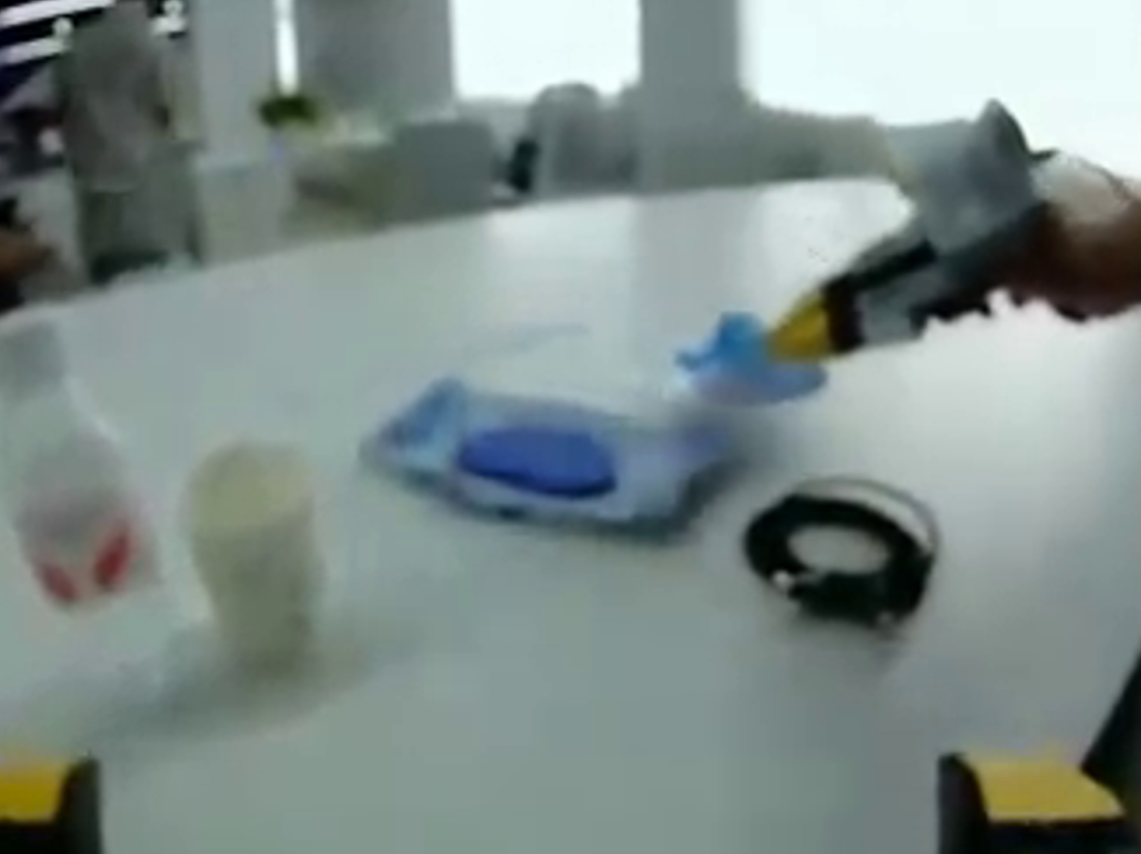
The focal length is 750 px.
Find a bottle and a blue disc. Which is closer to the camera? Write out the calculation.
Bottle: at (71, 495), depth ≈ 24.9 cm
Blue disc: at (537, 460), depth ≈ 46.3 cm
Compare the depths: 24.9 < 46.3
Closer to the camera: bottle
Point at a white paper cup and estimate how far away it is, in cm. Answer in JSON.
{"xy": [250, 495], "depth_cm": 30.7}
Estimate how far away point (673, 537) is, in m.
0.408
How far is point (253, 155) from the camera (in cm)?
299.8
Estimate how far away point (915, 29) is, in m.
2.006
